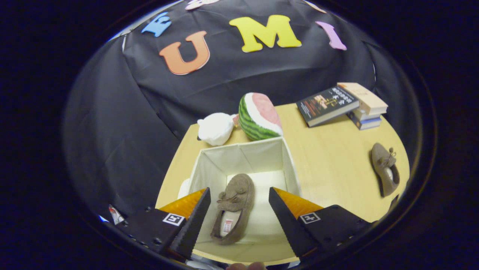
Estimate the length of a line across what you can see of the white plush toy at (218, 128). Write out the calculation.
True size ~ 13.5 cm
Opposite edges: (199, 126), (231, 131)
Size in the image = sqrt((231 - 199)**2 + (131 - 126)**2) = 32 px
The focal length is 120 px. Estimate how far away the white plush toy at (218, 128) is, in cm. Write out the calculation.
Distance from the camera = focal length * true size / size in the image = 120 * 13.5 / 32 = 50.6 cm
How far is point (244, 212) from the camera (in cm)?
23.9
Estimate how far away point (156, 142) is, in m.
0.743
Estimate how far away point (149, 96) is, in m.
0.643
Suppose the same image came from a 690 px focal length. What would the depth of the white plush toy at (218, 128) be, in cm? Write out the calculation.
Distance from the camera = focal length * true size / size in the image = 690 * 13.5 / 32 = 291.1 cm
